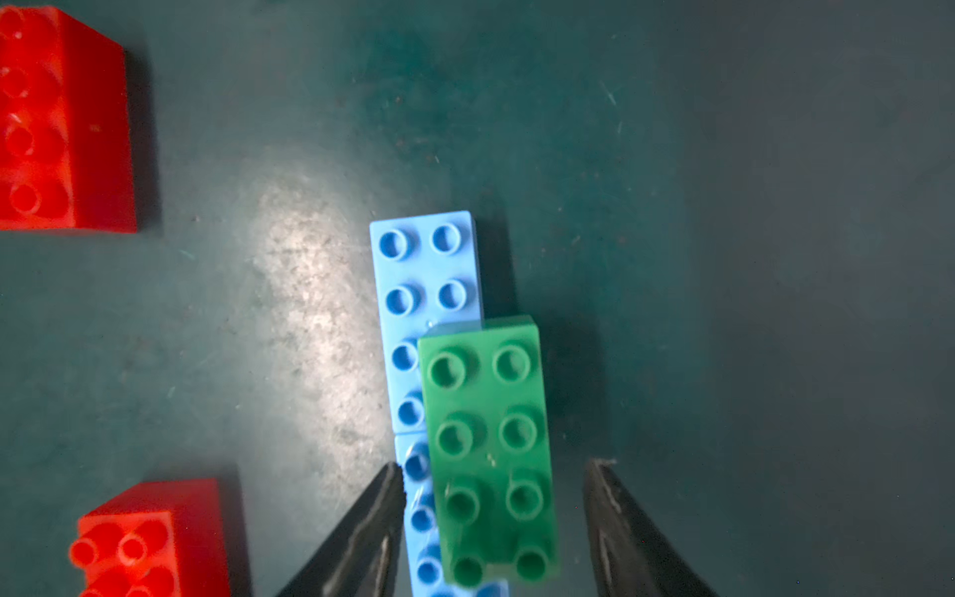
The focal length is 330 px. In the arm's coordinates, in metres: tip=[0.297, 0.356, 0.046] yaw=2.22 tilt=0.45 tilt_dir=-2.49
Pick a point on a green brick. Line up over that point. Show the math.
Green brick: pixel (488, 444)
Spot straight below the gripper: (482, 485)
Gap right in the picture ≈ 0.001 m
Gap up in the picture ≈ 0.014 m
Picture right, in the arm's axes = (cos(yaw), sin(yaw)) = (cos(2.22), sin(2.22)) = (-0.605, 0.797)
Picture up, in the arm's axes = (-sin(yaw), cos(yaw)) = (-0.797, -0.605)
Move = gap right * picture right + gap up * picture up = 0.001 * (-0.605, 0.797) + 0.014 * (-0.797, -0.605) = (-0.012, -0.008) m
Goal = tip + move = (0.297, 0.356) + (-0.012, -0.008) = (0.285, 0.348) m
Length of the move = sqrt((-0.012)^2 + (-0.008)^2) = 0.014 m
Lined up before moving (within 0.02 m)? 0.014 < 0.02, so yes
